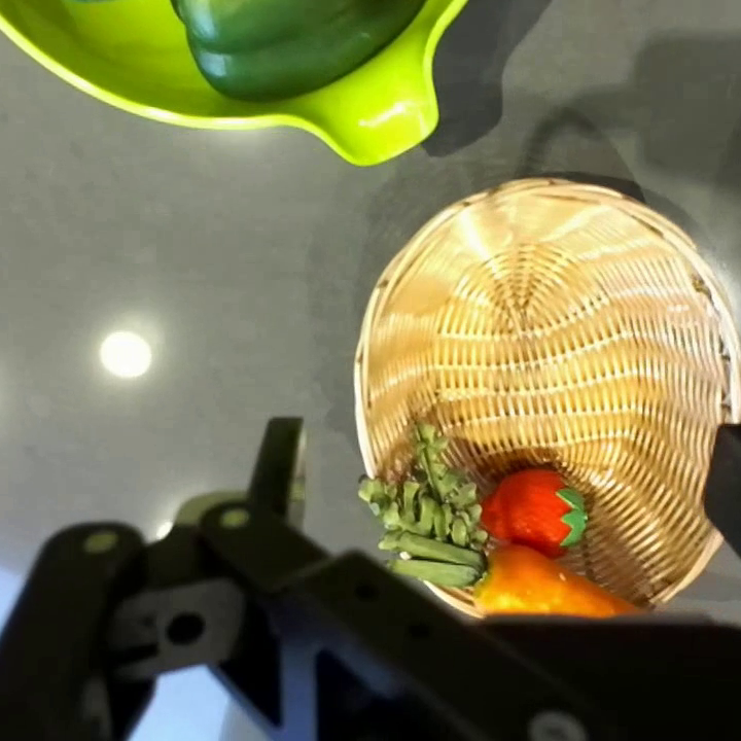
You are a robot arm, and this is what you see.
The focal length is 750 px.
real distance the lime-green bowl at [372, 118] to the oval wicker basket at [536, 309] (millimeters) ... 138
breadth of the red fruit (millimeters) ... 47
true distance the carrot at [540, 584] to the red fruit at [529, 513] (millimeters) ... 35
